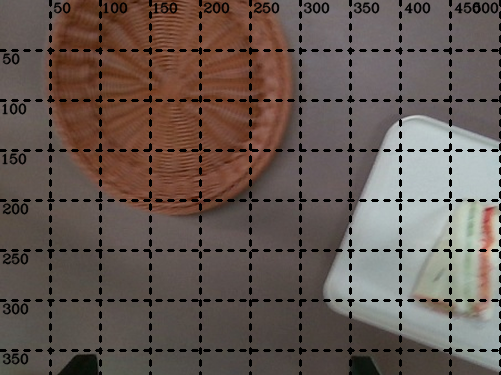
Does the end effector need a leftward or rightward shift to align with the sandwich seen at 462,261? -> Easy: right.
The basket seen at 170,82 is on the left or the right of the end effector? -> The basket seen at 170,82? left.
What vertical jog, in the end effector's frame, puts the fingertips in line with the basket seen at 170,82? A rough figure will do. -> Target offset 16 cm up.
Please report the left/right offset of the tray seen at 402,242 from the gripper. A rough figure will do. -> About 19 cm to the right.
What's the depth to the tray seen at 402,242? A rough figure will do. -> The depth is 54 cm.
